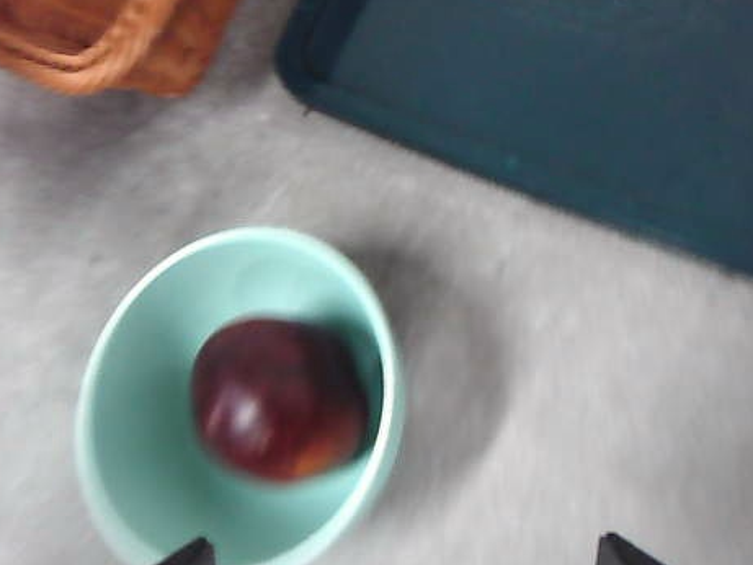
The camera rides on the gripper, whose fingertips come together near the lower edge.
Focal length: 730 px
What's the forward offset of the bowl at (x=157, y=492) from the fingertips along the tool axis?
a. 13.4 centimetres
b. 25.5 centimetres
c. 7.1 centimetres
a
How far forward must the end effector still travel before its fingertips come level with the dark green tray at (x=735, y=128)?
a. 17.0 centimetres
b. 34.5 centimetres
a
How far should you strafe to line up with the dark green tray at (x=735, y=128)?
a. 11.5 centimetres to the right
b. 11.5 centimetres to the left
a
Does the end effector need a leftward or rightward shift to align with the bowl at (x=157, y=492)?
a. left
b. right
a
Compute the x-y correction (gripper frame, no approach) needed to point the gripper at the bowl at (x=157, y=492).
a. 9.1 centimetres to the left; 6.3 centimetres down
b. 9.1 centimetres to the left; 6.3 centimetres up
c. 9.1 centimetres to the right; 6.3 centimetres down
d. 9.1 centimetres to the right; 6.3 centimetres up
a
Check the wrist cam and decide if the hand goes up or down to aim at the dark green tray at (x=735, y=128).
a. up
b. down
a
